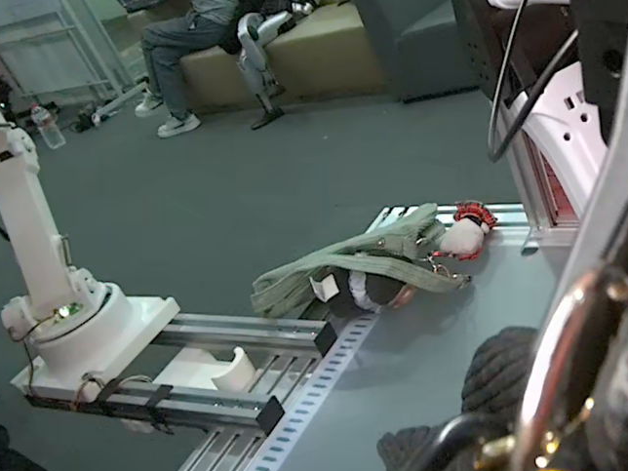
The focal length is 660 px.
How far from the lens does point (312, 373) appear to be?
2.757 ft

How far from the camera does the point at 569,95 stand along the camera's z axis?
0.422 meters

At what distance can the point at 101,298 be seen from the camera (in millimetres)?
1014

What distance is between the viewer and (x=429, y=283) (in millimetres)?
814

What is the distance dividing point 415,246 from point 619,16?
2.311 feet

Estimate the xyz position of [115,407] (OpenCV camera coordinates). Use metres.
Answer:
(-0.218, 0.188, 0.957)

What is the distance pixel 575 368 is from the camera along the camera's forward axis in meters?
0.080

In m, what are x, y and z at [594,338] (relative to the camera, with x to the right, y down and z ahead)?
(0.035, 0.013, 0.079)

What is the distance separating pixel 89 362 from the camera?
990 millimetres

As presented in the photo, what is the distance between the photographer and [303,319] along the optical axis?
897 mm

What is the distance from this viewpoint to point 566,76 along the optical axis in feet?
1.380

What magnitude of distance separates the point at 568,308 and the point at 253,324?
2.849ft

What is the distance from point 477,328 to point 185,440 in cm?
35.8

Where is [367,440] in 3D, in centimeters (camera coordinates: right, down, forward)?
(6.1, 19.2, 71.4)

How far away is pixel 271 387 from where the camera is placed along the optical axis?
2.816 feet
